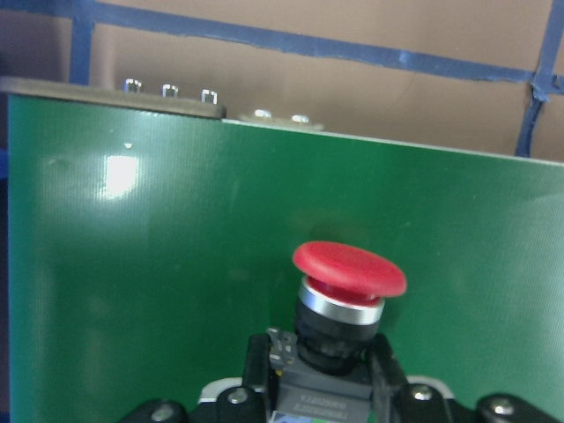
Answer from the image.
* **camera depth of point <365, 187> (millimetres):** 156
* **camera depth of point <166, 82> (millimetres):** 210
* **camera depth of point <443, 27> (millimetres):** 212
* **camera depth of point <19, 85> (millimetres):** 142
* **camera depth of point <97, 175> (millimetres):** 151
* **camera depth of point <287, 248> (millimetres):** 160
